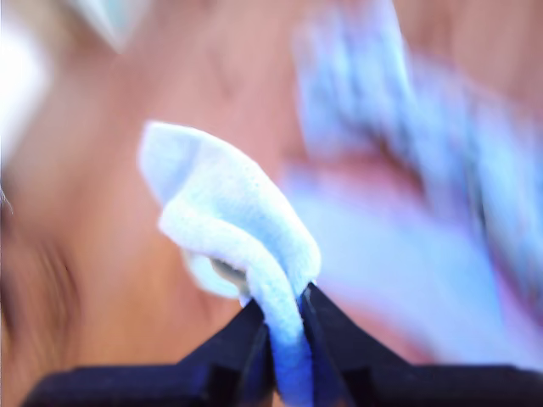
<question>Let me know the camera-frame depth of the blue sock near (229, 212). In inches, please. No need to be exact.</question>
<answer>5</answer>
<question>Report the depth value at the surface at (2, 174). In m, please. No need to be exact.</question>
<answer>0.52</answer>
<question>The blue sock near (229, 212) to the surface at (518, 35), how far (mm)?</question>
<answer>284</answer>
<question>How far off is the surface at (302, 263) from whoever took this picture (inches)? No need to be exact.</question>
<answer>5</answer>
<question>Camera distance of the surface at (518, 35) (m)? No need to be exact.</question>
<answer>0.29</answer>
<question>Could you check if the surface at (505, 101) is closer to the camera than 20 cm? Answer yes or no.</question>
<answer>no</answer>
